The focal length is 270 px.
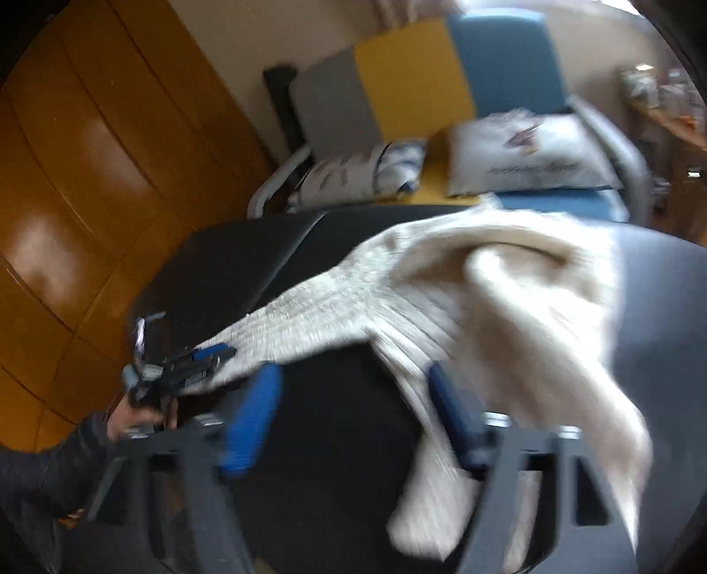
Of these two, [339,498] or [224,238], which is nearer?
[339,498]

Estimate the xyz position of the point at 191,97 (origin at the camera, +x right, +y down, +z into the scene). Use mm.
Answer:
(-854, -1090, 1007)

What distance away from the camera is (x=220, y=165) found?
1277 mm

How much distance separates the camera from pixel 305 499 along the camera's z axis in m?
0.22

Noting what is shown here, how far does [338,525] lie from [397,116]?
1.13m

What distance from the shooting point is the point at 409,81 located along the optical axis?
72.2 cm

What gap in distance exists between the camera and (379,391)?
10.67 inches

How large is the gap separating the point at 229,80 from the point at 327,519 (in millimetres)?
1883

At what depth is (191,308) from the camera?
61.0cm

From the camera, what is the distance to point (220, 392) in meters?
0.35

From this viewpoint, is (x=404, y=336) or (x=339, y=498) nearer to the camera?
(x=339, y=498)

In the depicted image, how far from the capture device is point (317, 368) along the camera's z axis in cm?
32.5

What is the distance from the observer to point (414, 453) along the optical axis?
21.4 cm

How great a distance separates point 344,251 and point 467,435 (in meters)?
0.40

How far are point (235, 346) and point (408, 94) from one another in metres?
0.97

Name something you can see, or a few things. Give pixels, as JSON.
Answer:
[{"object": "sweater", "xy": [507, 309]}, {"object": "wooden wall", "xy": [89, 177]}]

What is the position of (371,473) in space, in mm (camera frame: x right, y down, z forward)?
(23, 169, 218)
